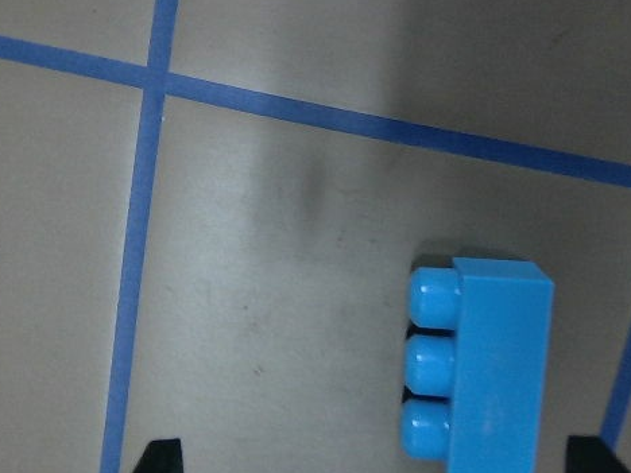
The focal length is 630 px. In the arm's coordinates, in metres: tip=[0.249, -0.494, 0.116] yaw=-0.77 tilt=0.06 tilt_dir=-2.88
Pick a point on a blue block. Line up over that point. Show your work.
Blue block: pixel (487, 369)
Where the gripper would land: (366, 304)
Error right in the image ≈ 0.047 m
Error up in the image ≈ -0.018 m
Image right, in the arm's axes = (cos(yaw), sin(yaw)) = (cos(-0.77), sin(-0.77)) = (0.718, -0.696)
Image up, in the arm's axes = (-sin(yaw), cos(yaw)) = (0.696, 0.718)
Move = error right · image right + error up · image up = 0.047 · (0.718, -0.696) + (-0.018) · (0.696, 0.718) = (0.021, -0.046) m
New position = tip + move = (0.249, -0.494) + (0.021, -0.046) = (0.270, -0.540) m
Length of the move = √(0.021² + (-0.046)²) = 0.051 m
Lined up already (within 0.02 m)? 0.051 ≥ 0.02, so no
